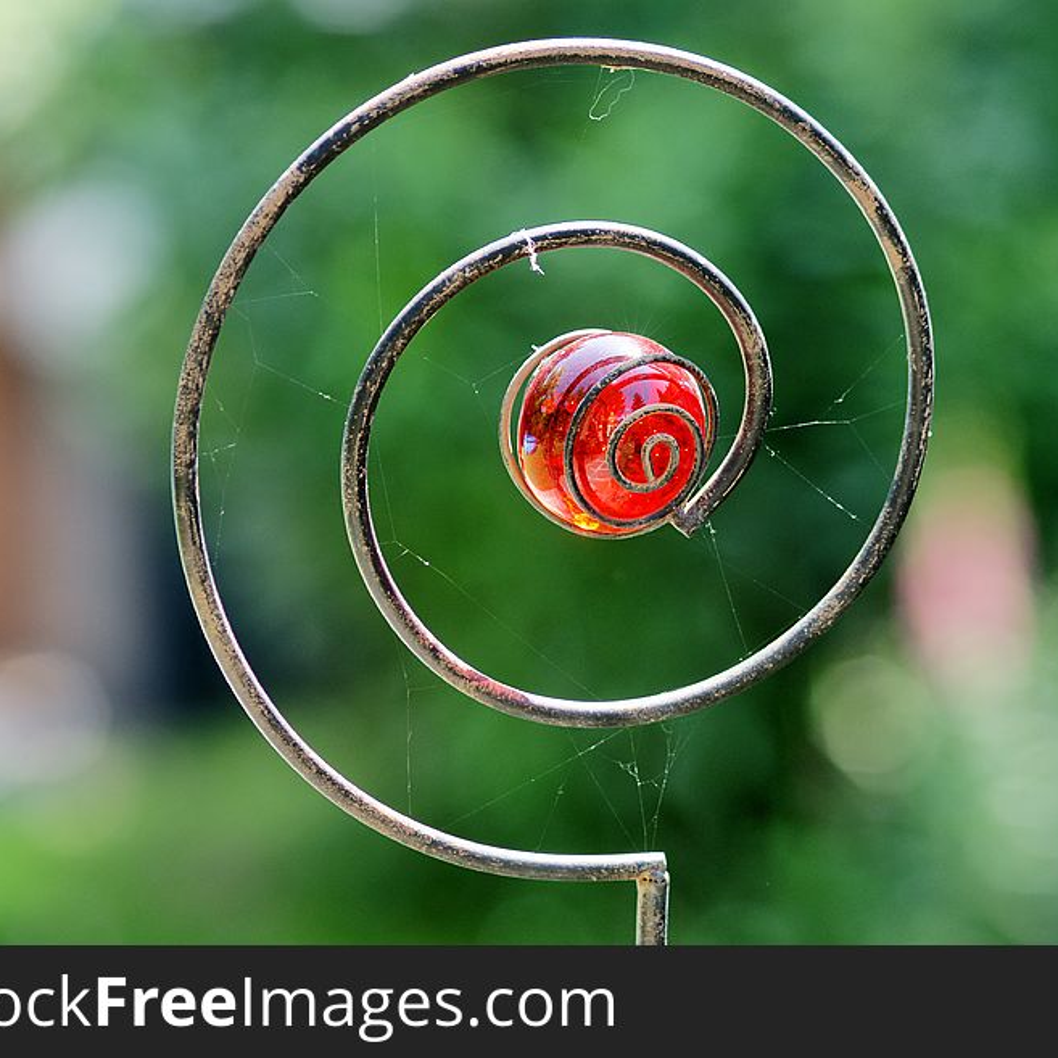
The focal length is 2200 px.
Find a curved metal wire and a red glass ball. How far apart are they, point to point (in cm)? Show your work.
Curved metal wire: at (688, 522), depth ≈ 29.1 cm
Red glass ball: at (609, 432), depth ≈ 27.0 cm
Gap across the image ≈ 1.5 cm
Depth gap = 29.1 - 27.0 = 2.1 cm
Distance = √(gap across the image² + depth gap²) = √(1.5² + 2.1²) = 2.6 cm
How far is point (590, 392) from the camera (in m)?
0.269
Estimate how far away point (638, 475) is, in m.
0.274
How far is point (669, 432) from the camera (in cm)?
27.5
